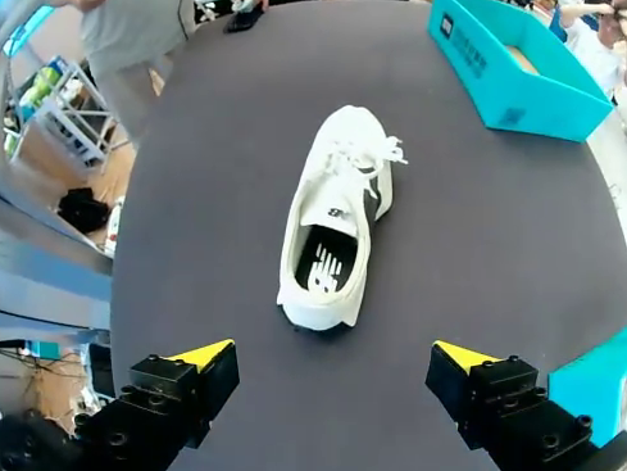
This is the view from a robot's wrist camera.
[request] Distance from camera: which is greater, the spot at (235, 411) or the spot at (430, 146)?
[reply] The spot at (430, 146).
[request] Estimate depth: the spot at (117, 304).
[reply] Approximately 13.1 inches.
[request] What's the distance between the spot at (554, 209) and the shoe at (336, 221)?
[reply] Approximately 14.9 inches.
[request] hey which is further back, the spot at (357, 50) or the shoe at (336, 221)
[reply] The spot at (357, 50).
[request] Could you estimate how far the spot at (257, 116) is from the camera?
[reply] Approximately 16.4 inches.
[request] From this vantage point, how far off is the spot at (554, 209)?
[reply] Approximately 12.2 inches.
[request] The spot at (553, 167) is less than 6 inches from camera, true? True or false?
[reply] False.
